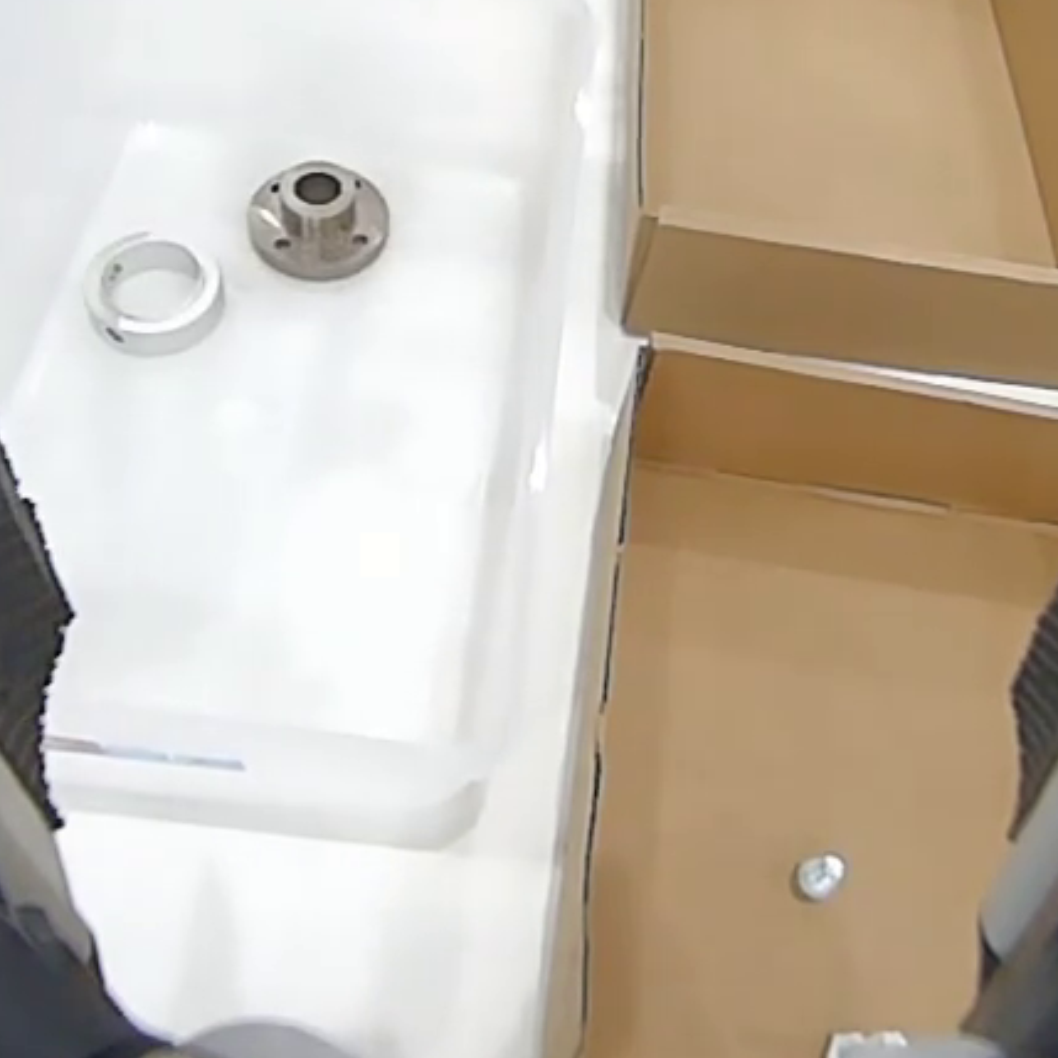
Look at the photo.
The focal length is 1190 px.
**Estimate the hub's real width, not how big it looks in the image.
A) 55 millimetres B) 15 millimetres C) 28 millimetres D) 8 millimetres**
A

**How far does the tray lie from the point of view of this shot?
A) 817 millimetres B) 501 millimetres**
B

